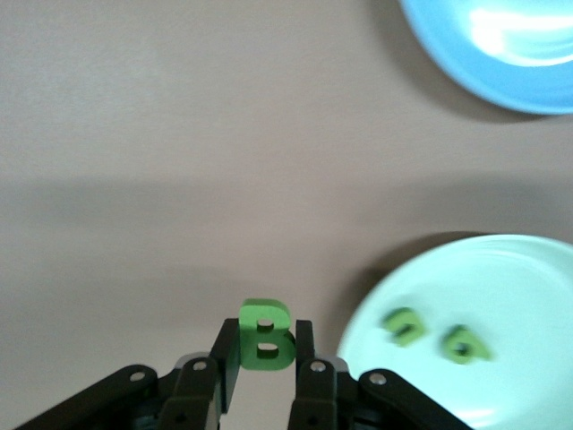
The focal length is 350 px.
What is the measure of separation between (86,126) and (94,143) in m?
0.011

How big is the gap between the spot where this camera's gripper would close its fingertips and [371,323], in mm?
92

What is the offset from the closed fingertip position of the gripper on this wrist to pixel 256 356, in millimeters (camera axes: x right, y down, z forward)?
(-4, -3, -17)

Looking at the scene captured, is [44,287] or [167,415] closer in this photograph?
[167,415]

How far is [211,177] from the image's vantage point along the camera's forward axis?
0.223 metres

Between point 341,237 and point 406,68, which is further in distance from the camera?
point 341,237

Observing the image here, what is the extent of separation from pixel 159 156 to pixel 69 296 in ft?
0.409

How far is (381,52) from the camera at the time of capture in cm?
20.1

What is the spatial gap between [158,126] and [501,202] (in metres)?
0.222

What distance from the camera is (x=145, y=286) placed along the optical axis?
0.243 meters

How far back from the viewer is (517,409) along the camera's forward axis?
0.247 metres

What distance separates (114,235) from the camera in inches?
9.26

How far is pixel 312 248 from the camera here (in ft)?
0.759

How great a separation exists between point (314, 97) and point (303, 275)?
0.378ft

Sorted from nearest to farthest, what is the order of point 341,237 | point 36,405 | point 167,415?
point 167,415 < point 341,237 < point 36,405

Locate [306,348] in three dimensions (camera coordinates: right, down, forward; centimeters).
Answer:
(0.7, 5.0, 13.3)

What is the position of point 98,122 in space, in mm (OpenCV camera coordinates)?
(-121, -61, 218)

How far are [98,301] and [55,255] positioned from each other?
0.141ft

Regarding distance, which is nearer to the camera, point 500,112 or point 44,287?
point 500,112

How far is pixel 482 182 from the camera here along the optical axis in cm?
21.6

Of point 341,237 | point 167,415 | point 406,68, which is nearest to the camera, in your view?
point 167,415

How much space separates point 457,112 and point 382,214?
7.6cm

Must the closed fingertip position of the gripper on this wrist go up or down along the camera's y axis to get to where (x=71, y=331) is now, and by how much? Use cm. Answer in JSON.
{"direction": "down", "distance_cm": 2.2}

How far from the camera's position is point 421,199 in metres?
0.220

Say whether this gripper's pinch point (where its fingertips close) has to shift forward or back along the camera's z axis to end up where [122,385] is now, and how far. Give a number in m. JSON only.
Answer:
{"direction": "back", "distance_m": 0.060}

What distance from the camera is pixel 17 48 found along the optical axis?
0.688 ft

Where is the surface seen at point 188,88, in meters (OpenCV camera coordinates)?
(-0.062, -0.080, 0.211)
